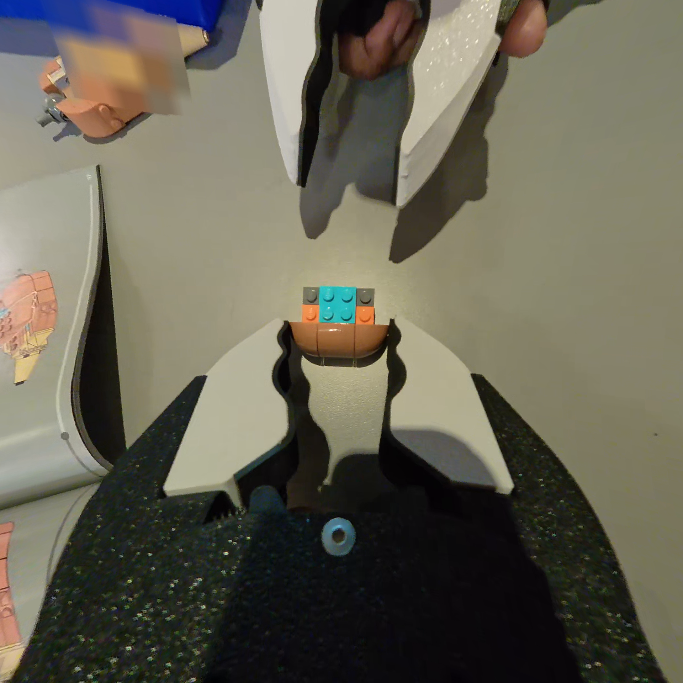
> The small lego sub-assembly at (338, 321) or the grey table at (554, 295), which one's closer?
small lego sub-assembly
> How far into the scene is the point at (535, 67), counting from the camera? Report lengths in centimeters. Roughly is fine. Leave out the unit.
17
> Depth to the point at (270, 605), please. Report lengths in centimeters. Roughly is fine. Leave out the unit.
4
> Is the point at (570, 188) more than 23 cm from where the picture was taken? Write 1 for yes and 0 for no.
0
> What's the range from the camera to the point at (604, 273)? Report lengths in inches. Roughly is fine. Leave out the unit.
6
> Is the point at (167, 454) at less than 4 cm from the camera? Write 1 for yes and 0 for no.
0
